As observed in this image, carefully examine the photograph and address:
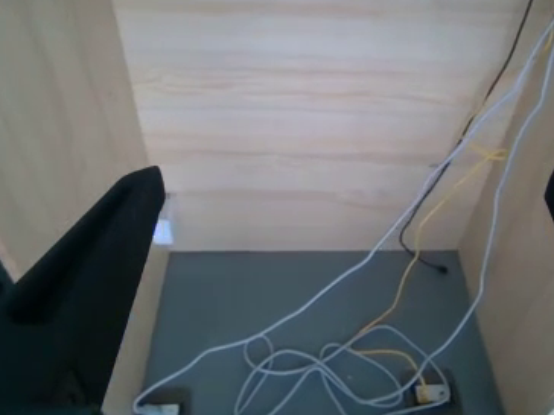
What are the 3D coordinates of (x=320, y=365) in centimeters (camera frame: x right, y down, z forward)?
(9.5, 33.7, 107.8)

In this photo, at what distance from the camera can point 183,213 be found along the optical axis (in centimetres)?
118.2

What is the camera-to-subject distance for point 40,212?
2.099ft

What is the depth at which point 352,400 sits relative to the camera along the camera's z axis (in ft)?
3.40

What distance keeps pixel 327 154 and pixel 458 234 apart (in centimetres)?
42.3

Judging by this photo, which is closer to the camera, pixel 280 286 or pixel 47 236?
pixel 47 236

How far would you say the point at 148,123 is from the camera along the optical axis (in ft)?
3.29

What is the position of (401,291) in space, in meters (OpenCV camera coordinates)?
(0.295, 0.200, 1.185)

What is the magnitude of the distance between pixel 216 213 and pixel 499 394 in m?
0.72

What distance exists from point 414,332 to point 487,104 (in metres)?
0.52

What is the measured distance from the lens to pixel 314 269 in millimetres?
1226

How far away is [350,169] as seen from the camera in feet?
3.54

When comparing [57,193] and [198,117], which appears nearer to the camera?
[57,193]

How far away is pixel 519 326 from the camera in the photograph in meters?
0.96

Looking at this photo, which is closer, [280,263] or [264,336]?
[264,336]

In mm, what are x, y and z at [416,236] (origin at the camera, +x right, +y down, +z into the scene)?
(345, 74, 1231)

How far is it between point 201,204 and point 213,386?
387 millimetres

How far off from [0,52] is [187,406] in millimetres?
747

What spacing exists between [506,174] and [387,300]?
39.1 cm

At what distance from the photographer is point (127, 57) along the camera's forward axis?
2.960 feet

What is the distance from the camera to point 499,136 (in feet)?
3.29

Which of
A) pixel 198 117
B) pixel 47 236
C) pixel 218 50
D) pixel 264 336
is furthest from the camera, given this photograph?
pixel 264 336

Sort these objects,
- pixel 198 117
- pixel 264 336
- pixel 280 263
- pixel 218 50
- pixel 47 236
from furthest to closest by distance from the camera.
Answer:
pixel 280 263, pixel 264 336, pixel 198 117, pixel 218 50, pixel 47 236
